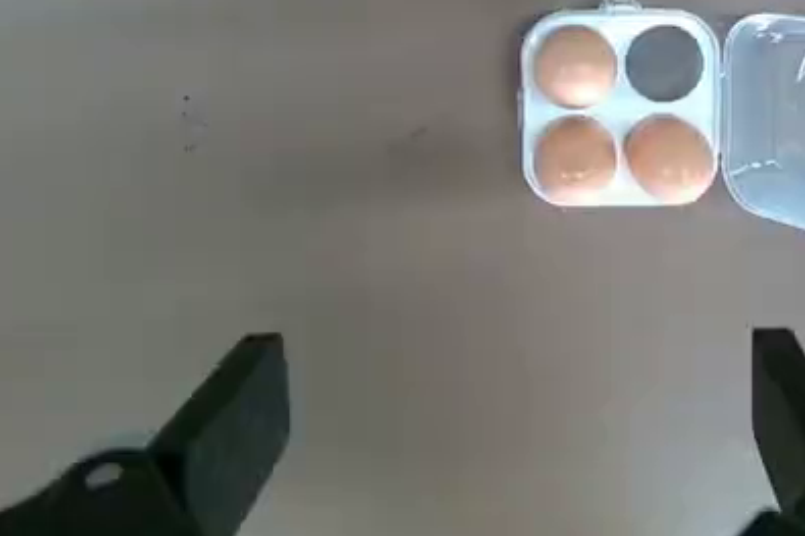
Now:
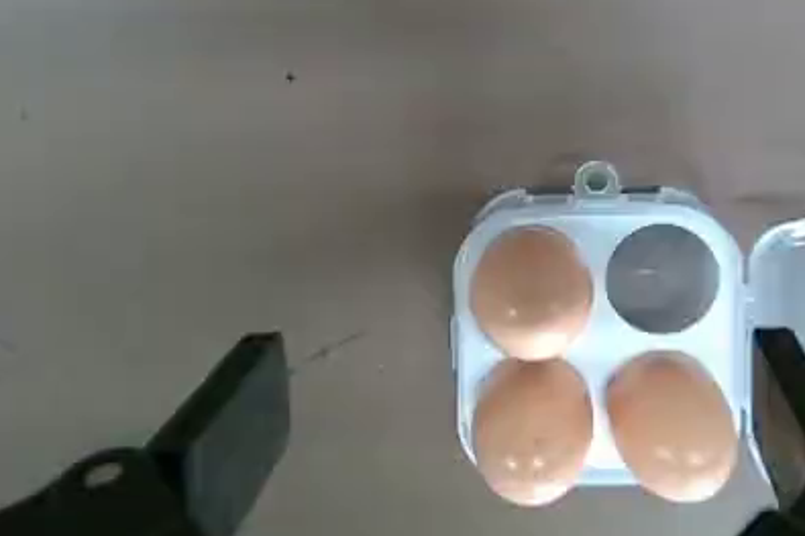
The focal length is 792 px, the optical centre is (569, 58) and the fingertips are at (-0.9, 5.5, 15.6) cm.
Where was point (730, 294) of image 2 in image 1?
[711, 70]
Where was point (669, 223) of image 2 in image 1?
[669, 24]
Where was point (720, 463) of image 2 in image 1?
[704, 177]
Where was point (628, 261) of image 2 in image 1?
[641, 52]
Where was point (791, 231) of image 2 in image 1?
[753, 24]
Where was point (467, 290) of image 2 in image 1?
[531, 68]
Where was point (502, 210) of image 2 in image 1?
[554, 18]
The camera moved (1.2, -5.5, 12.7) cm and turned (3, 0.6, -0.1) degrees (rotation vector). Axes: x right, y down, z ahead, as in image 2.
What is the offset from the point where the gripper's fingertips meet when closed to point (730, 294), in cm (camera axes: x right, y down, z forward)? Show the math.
Match in image 1: (711, 70)
Lens distortion: small
With the camera's turn undone = (711, 70) rotated by (-3, -0.6, 0.1) degrees = (703, 112)
Parallax in y = 112 - 294 = -182 px
Pixels from centre = 112 - 58 = 54 px
Depth = (focal length * move down - pixels from centre * move ahead) / parallax = (792 * (-5.5) - 54 * 12.7) / (-182) = (-4356 - 685.8) / (-182) = -5041.8 / (-182) = 27.7 cm
Right of the camera = (x - centre x) * depth / focal length = (730 - 569) * 27.7 / 792 = 5.6 cm
Down from the camera = (y - centre y) * depth / focal length = (294 - 58) * 27.7 / 792 = 8.3 cm
From the fingertips = (right, down, depth) - fingertips = (5.6, 8.3, 27.7) - (-0.9, 5.5, 15.6) = (6.5, 2.8, 12.1) cm
Between the fingers? no
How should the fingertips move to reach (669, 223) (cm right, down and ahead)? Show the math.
Match in image 1: (669, 24)
Lens distortion: small
With the camera's turn undone = (669, 24) rotated by (-3, -0.6, 0.1) degrees = (661, 66)
Parallax in y = 66 - 223 = -157 px
Pixels from centre = 66 - 58 = 8 px
Depth = (focal length * move down - pixels from centre * move ahead) / parallax = (792 * (-5.5) - 8 * 12.7) / (-157) = (-4356 - 101.6) / (-157) = -4457.6 / (-157) = 28.4 cm
Right of the camera = (x - centre x) * depth / focal length = (669 - 569) * 28.4 / 792 = 3.6 cm
Down from the camera = (y - centre y) * depth / focal length = (223 - 58) * 28.4 / 792 = 5.9 cm
From the fingertips = (right, down, depth) - fingertips = (3.6, 5.9, 28.4) - (-0.9, 5.5, 15.6) = (4.5, 0.4, 12.8) cm
Between the fingers? no
